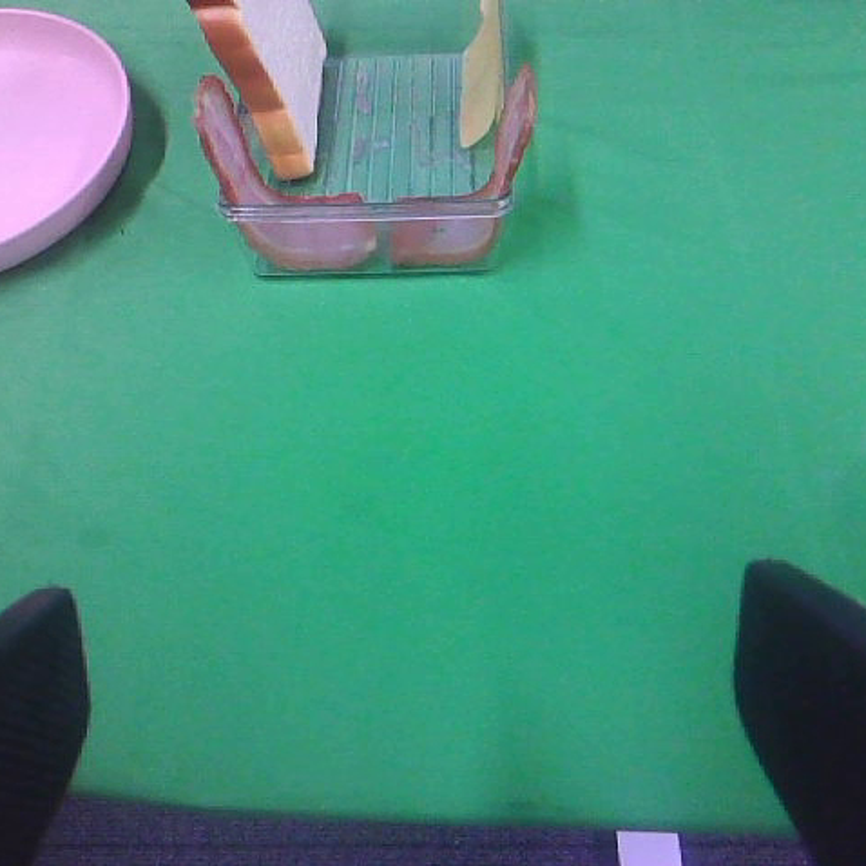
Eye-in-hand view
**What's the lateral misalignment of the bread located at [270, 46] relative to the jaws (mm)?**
left: 52

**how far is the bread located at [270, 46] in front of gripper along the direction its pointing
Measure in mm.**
364

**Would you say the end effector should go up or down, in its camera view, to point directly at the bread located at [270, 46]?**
up

